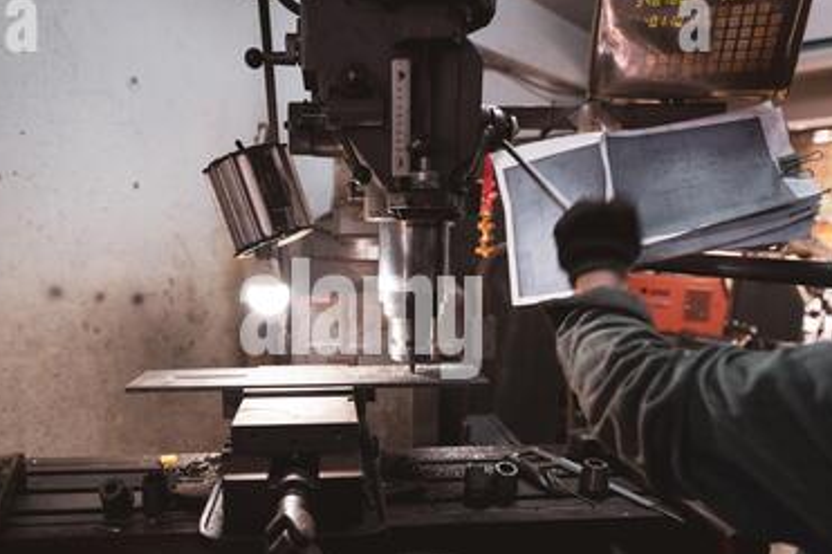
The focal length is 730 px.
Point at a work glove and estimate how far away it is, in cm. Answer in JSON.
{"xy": [597, 238], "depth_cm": 76.7}
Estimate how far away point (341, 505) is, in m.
0.864
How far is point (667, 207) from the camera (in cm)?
92.5
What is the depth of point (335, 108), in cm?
88.4
